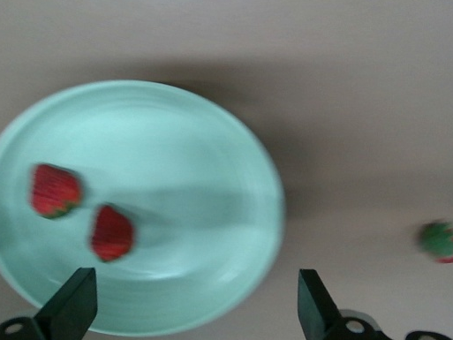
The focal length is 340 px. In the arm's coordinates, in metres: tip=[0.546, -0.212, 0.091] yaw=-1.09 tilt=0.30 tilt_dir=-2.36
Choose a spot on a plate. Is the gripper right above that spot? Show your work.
Plate: pixel (173, 161)
Going straight down, the gripper lands at: (193, 185)
Offset right in the image: about -0.014 m
Offset up in the image: about 0.019 m
Image right, in the arm's axes = (cos(yaw), sin(yaw)) = (cos(-1.09), sin(-1.09)) = (0.462, -0.887)
Image up, in the arm's axes = (-sin(yaw), cos(yaw)) = (0.887, 0.462)
Move = offset right * image right + offset up * image up = -0.014 * (0.462, -0.887) + 0.019 * (0.887, 0.462) = (0.010, 0.021) m
Target = tip + move = (0.546, -0.212) + (0.010, 0.021) = (0.556, -0.191) m
Length of the move = sqrt(0.010^2 + 0.021^2) = 0.023 m
Lined up (within 0.02 m)? 0.023 >= 0.02, so no
